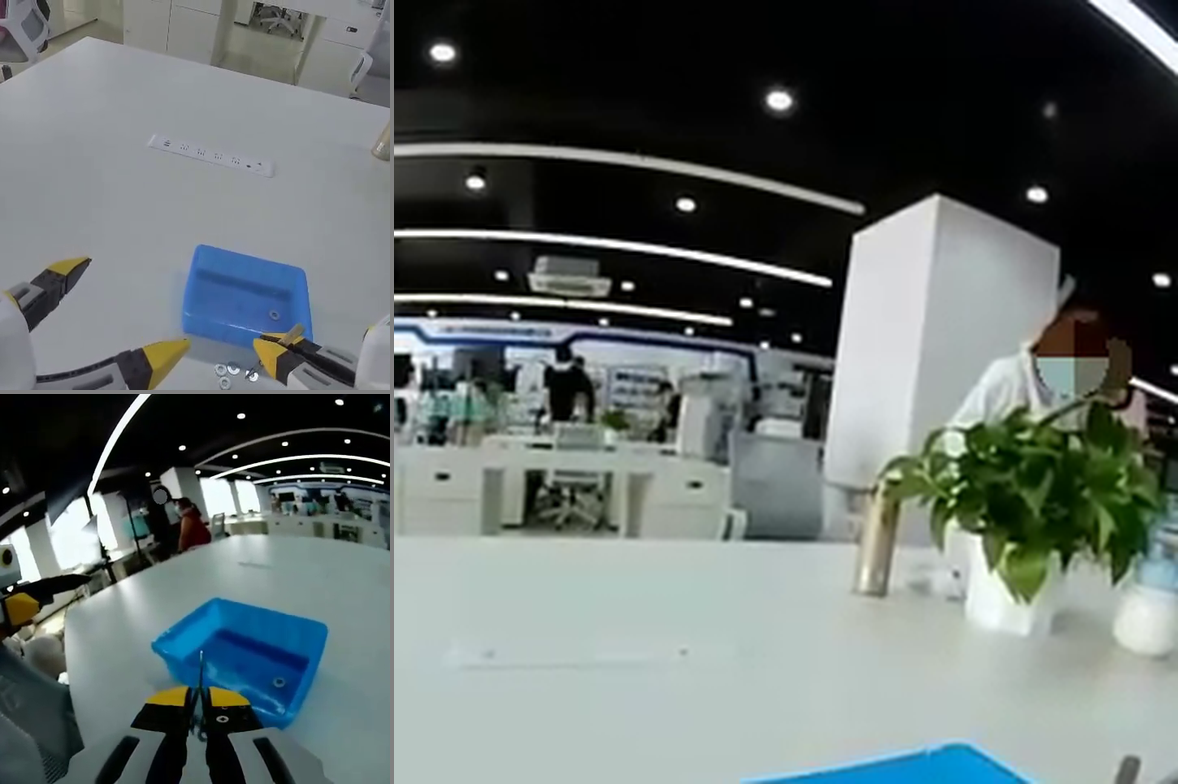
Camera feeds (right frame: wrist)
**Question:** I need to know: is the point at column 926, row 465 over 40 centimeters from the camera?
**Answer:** Yes

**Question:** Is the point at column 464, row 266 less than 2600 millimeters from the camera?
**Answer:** No

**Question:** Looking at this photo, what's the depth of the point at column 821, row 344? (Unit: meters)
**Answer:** 5.247 meters

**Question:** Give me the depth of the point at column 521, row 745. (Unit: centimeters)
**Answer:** 35.6 centimeters

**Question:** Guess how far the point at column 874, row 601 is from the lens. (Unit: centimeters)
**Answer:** 85.8 centimeters

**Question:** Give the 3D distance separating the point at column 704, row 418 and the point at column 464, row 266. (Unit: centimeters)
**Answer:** 345.3 centimeters

